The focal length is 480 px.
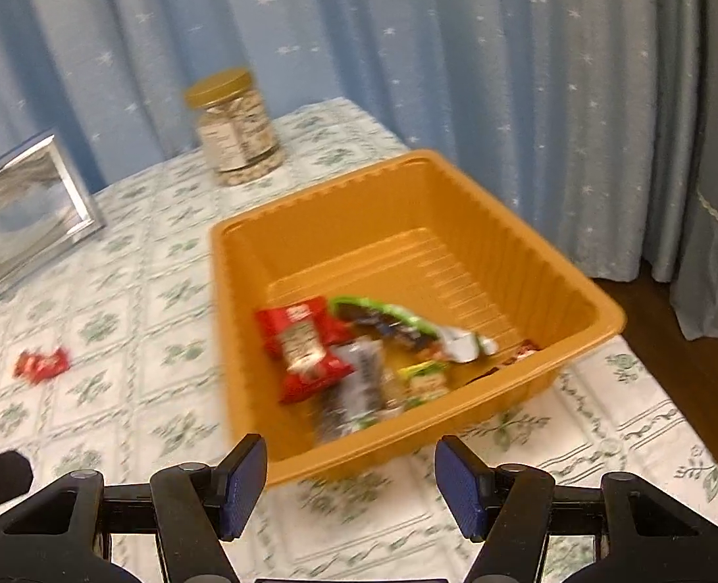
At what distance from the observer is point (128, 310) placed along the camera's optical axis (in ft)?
1.53

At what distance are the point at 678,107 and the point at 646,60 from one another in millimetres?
151

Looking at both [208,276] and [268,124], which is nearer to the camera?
[208,276]

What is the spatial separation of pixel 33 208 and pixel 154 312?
313mm

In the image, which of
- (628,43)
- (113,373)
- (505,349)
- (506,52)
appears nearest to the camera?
(505,349)

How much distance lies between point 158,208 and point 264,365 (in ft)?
1.40

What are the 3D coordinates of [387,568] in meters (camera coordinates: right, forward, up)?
(0.015, 0.226, -0.142)

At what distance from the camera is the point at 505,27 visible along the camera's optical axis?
2.687ft

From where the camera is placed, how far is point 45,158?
568 mm

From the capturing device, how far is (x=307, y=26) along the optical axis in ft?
2.50

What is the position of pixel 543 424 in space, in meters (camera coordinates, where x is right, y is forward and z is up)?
(0.109, 0.270, -0.077)

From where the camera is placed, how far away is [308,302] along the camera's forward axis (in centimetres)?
37.2

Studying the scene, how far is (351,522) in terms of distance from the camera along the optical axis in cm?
25.1

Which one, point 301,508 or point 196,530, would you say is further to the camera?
point 301,508

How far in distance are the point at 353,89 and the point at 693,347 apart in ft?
3.65

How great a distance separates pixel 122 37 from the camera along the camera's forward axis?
2.262ft

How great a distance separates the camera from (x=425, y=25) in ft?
2.87

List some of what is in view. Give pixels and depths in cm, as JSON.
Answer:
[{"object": "orange plastic tray", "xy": [418, 165], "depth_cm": 43.1}, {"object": "gold lid", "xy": [220, 87], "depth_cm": 56.0}]
